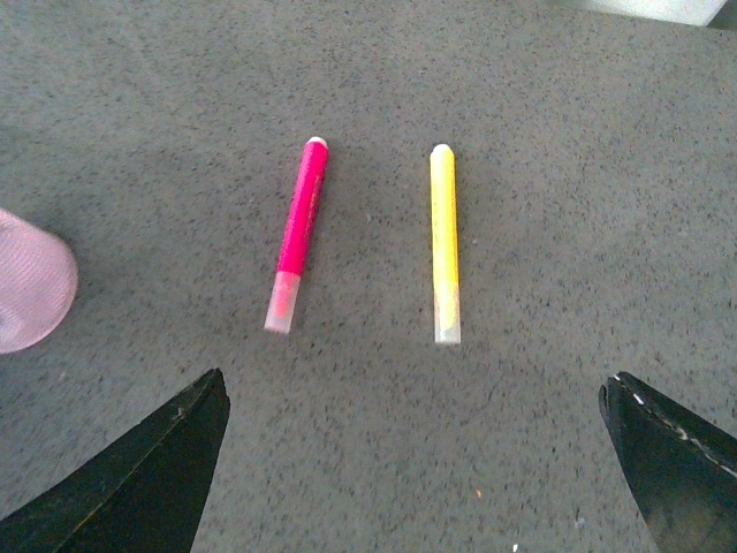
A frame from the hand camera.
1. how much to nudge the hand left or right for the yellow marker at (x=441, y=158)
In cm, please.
right: 4.0cm
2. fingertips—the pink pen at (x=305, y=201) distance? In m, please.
around 0.215m
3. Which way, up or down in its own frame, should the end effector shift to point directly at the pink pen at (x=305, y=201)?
down
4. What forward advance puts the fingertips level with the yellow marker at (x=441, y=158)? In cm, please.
around 23.1cm
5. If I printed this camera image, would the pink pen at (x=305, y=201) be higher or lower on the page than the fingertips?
higher
